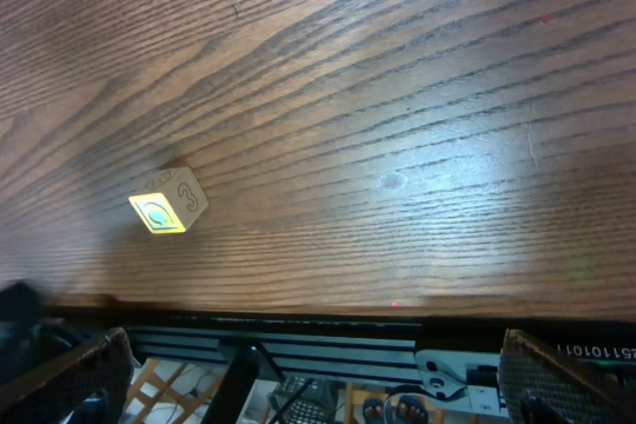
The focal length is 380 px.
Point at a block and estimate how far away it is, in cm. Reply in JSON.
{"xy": [169, 201], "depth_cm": 22.4}
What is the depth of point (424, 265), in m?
0.230
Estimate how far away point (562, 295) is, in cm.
21.1
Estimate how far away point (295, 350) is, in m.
0.301
